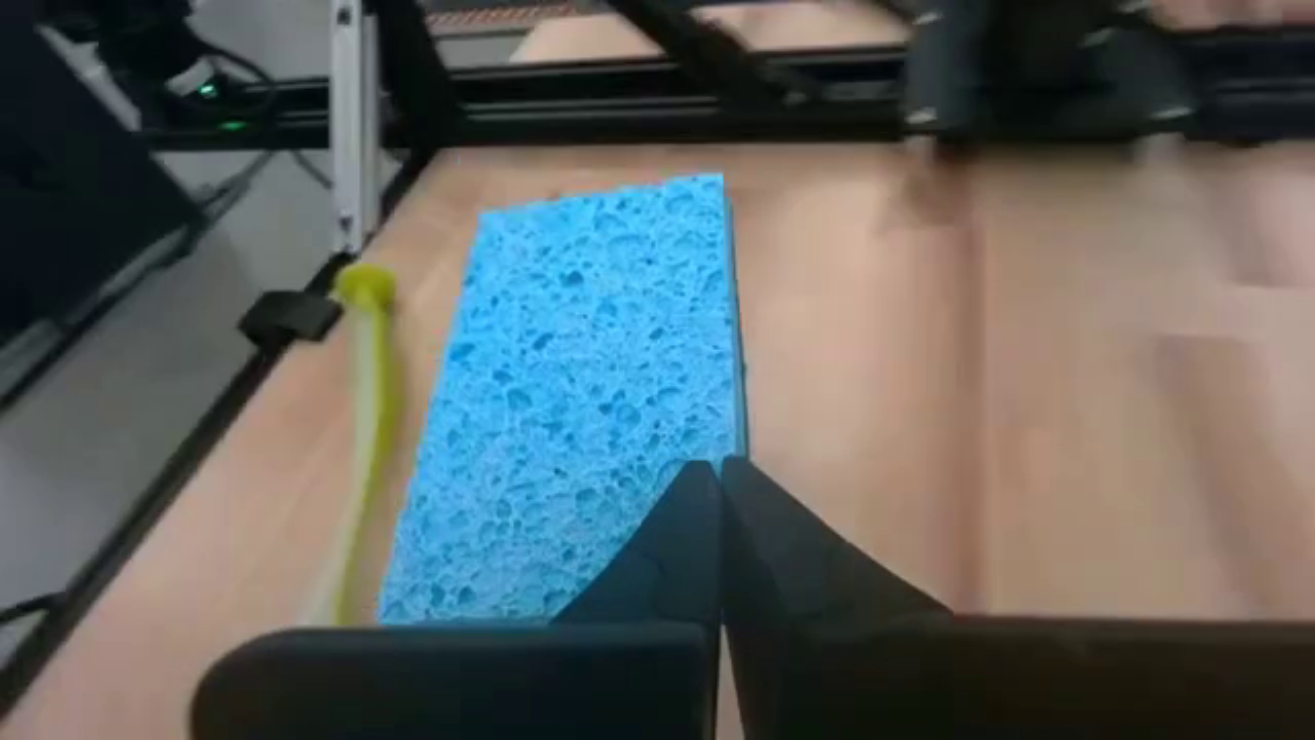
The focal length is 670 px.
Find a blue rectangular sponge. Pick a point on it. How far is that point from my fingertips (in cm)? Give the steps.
Where the fingertips would meet: pixel (717, 489), depth ≈ 10.9 cm
Blue rectangular sponge: pixel (590, 393), depth ≈ 12.8 cm
Forward = object depth - fingertip depth = 12.8 - 10.9 = 1.9 cm
Right of the fingertips ≈ -2.2 cm
Down from the fingertips ≈ -1.5 cm
Distance = √(forward² + right² + down²) = √(1.9² + (-2.2)² + (-1.5)²) = 3.3 cm
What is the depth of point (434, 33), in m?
0.443
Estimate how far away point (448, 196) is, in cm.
41.1
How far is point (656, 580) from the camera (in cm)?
6.6
